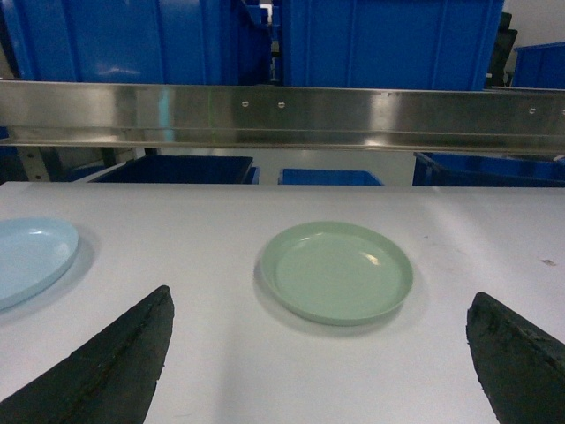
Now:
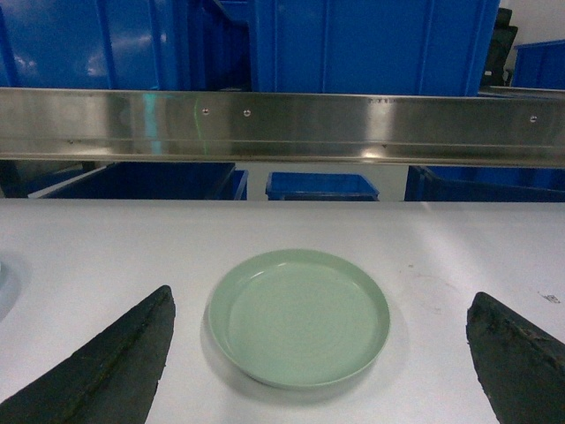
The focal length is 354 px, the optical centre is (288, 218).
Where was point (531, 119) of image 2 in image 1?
[531, 111]
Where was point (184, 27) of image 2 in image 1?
[227, 30]
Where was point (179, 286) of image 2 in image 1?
[230, 251]
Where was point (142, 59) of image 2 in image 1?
[191, 58]
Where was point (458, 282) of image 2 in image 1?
[468, 249]
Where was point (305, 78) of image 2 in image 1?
[333, 74]
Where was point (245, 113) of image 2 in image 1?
[280, 105]
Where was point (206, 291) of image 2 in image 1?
[252, 256]
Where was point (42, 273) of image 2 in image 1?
[109, 241]
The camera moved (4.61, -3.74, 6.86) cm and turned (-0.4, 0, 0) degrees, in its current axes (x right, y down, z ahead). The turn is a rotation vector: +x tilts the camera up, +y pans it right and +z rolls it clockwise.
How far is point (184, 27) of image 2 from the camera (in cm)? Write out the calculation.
Match in image 1: (227, 30)
Lens distortion: small
Without the rotation = (227, 30) rotated by (0.4, 0, 0) degrees = (227, 27)
Shift in x = 227 - 184 = 43 px
Pixels from centre = 227 - 288 = -61 px
Depth = (focal length × move right - pixels from centre × move ahead) / shift = (354 × 4.61 - (-61) × 6.86) / 43 = (1631.94 - (-418.46)) / 43 = 2050.4 / 43 = 47.7 cm
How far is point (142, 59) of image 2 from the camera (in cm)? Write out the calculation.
Match in image 1: (191, 58)
Lens distortion: small
Without the rotation = (191, 58) rotated by (0.4, 0, 0) degrees = (191, 55)
Shift in x = 191 - 142 = 49 px
Pixels from centre = 191 - 288 = -97 px
Depth = (focal length × move right - pixels from centre × move ahead) / shift = (354 × 4.61 - (-97) × 6.86) / 49 = (1631.94 - (-665.42)) / 49 = 2297.36 / 49 = 46.9 cm
